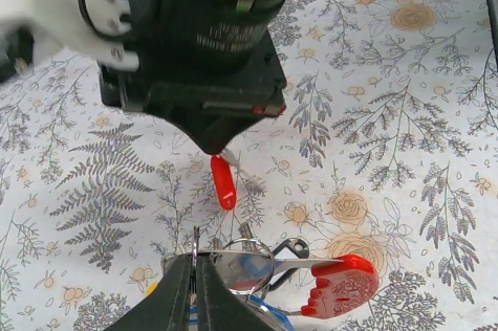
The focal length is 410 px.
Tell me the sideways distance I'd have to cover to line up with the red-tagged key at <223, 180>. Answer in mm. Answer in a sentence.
The lateral offset of the red-tagged key at <223, 180> from the gripper fingertips is 21 millimeters to the right.
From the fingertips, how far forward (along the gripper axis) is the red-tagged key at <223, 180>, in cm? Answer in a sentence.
The red-tagged key at <223, 180> lies ahead of the gripper tips, along the gripper axis, by 14.1 centimeters.
